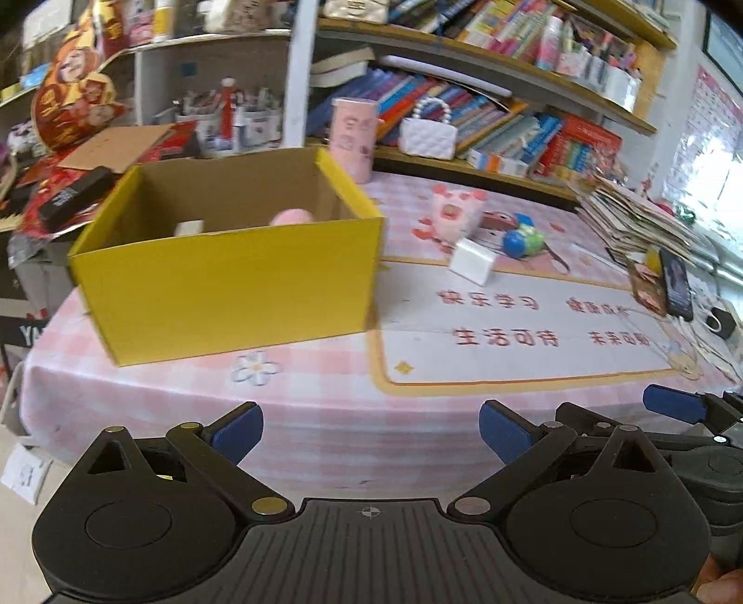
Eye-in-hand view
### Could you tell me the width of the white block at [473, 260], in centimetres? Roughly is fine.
Best guess: 5cm.

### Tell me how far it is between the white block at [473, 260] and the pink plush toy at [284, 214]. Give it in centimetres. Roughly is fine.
roughly 23cm

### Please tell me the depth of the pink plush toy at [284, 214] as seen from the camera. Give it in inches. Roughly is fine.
12in.

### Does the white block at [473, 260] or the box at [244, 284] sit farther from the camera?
Looks like the white block.

